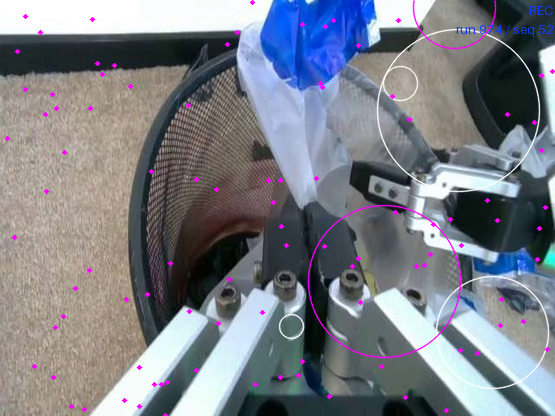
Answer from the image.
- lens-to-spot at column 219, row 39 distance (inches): 20.0
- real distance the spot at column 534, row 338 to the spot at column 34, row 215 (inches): 33.9
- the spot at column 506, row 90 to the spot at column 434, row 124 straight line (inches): 6.6
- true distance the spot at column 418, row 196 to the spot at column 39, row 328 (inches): 16.7
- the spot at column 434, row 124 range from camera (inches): 26.9
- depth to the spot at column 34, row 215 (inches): 14.5
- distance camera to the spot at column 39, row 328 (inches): 13.3
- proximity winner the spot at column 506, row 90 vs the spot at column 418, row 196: spot at column 418, row 196
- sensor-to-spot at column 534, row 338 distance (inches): 21.5
